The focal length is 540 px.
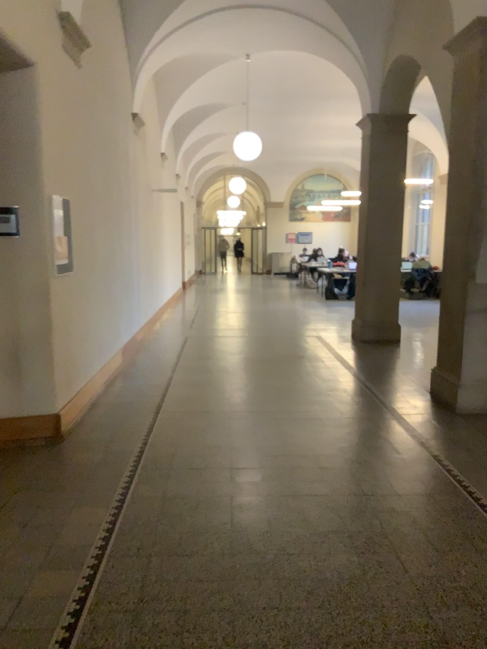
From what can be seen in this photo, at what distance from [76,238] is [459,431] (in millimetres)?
3442

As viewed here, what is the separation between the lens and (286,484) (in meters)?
3.37

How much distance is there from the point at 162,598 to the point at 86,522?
781mm

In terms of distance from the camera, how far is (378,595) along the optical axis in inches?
91.8

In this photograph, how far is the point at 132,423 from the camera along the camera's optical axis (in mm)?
4449

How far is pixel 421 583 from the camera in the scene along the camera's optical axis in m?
2.42

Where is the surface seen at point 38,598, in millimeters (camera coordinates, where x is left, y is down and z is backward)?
(860, 1182, -2287)

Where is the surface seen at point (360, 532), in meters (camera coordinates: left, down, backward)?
(-0.61, 1.12, -2.83)

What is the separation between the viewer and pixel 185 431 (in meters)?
4.27

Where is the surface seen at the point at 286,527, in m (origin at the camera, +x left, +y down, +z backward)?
(-0.23, 1.11, -2.87)

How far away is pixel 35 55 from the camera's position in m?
3.69

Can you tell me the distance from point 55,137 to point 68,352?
1.62 meters

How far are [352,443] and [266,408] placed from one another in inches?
39.3

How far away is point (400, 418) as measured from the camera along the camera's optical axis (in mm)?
4547

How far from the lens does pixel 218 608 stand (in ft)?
7.39

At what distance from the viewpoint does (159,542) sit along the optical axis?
2719mm

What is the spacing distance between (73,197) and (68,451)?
78.5 inches

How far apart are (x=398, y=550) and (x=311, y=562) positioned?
45 centimetres
